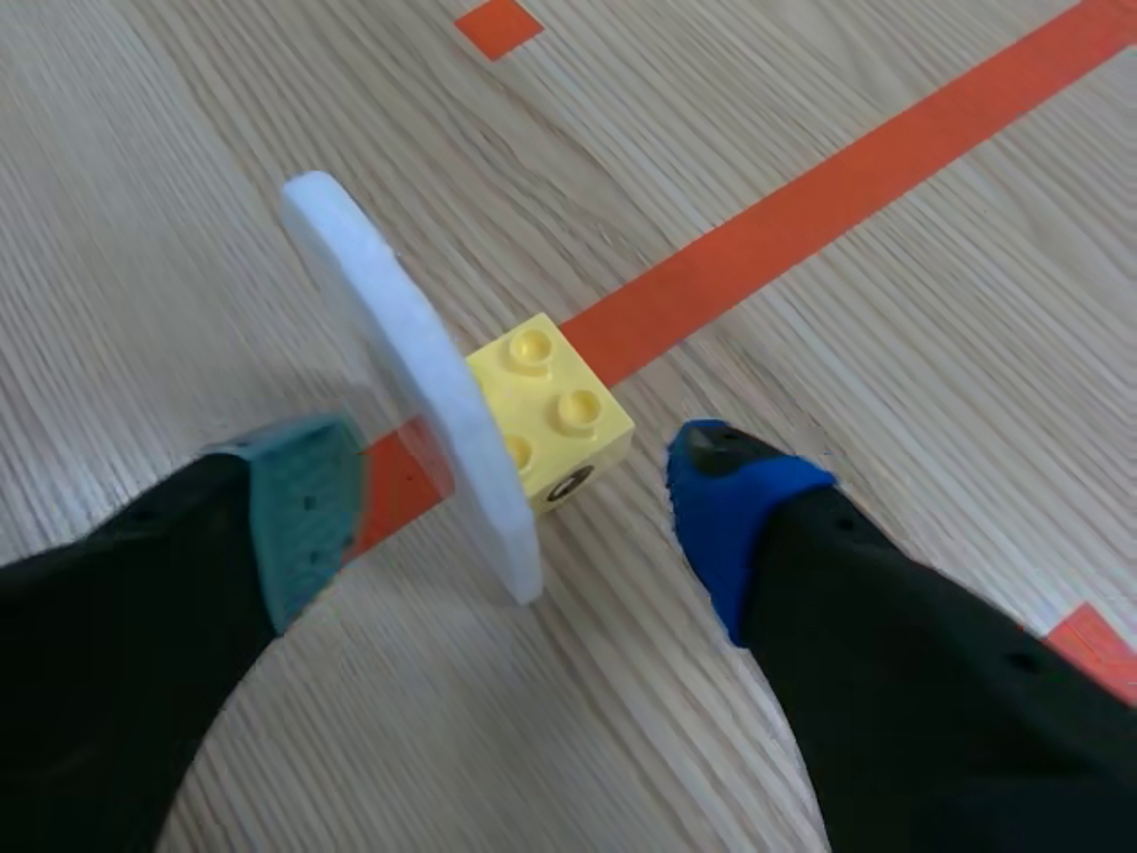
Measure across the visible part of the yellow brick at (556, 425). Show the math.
Real size ≈ 3.4 cm
Edges: (497, 337), (591, 478)
Size in pixels = sqrt((591 - 497)^2 + (478 - 337)^2) = 169 px
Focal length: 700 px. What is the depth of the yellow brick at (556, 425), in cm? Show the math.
Depth = focal length * real size / size in pixels = 700 * 3.4 / 169 = 14.1 cm
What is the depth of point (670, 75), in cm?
19.3
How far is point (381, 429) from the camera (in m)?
0.15
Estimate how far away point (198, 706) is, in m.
0.09
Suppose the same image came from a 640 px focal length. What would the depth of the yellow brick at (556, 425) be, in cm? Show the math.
Depth = focal length * real size / size in pixels = 640 * 3.4 / 169 = 12.9 cm
